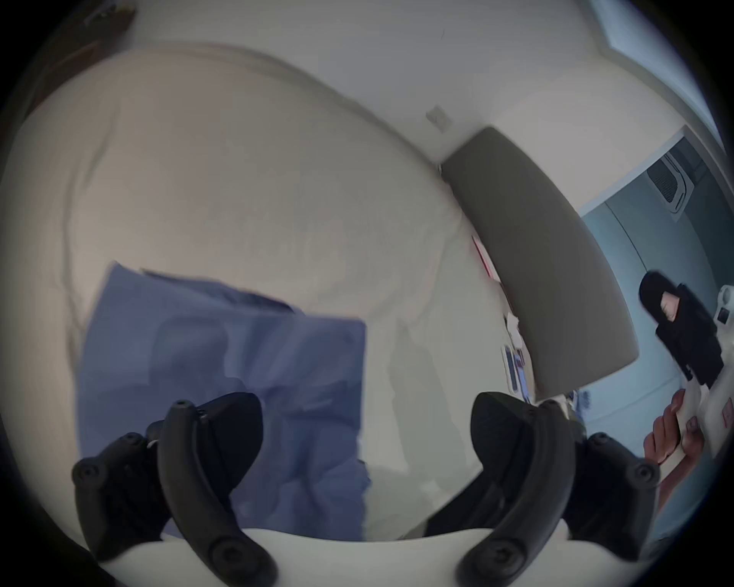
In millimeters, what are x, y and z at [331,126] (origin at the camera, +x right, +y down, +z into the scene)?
(-101, -476, 491)

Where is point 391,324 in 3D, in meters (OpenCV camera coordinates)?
(0.034, 0.043, 0.305)

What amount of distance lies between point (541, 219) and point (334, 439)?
3.659 feet

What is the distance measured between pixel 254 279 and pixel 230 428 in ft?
0.550

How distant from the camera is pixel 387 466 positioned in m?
0.198

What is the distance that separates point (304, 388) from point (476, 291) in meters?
0.600

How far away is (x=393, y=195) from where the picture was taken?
51.5 centimetres

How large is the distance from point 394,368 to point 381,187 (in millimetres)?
423

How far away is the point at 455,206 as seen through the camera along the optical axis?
974mm

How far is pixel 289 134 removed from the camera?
34.7 centimetres

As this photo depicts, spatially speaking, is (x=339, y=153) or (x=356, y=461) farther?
(x=339, y=153)

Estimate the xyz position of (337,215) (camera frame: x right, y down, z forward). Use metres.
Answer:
(-0.048, -0.127, 0.331)

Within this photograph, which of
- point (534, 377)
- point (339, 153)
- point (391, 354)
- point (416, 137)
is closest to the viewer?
point (391, 354)

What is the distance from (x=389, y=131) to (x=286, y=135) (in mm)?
815

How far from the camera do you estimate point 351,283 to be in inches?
11.40

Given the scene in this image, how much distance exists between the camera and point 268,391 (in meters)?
0.154

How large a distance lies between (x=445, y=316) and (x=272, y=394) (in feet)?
1.161

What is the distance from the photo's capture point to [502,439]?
62 millimetres

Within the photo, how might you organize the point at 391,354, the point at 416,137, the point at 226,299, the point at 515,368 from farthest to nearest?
the point at 416,137, the point at 515,368, the point at 391,354, the point at 226,299

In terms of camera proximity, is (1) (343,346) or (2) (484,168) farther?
(2) (484,168)

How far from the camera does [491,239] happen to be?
95.2cm

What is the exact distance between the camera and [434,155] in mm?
1248
